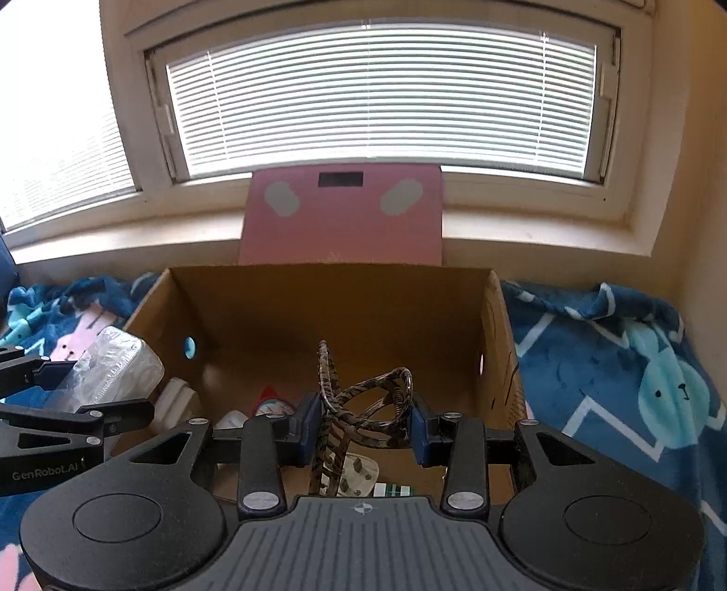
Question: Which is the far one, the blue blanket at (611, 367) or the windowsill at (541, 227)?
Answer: the windowsill

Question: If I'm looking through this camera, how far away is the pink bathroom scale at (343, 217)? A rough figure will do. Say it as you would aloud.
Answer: forty-three centimetres

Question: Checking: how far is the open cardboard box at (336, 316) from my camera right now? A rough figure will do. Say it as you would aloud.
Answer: thirty-five centimetres

